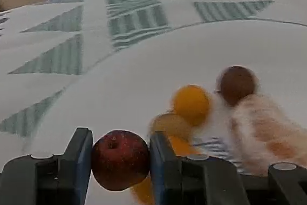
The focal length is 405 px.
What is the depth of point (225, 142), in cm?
22.9
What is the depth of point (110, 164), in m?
0.116
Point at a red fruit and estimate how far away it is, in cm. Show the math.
Pixel: (120, 160)
Edges: (120, 130), (120, 191)
Size in pixels = 191 - 130 = 61 px
Actual size ≈ 1.9 cm
Depth = focal length × actual size / size in pixels = 405 × 1.9 / 61 = 12.6 cm
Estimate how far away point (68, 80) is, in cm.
33.6
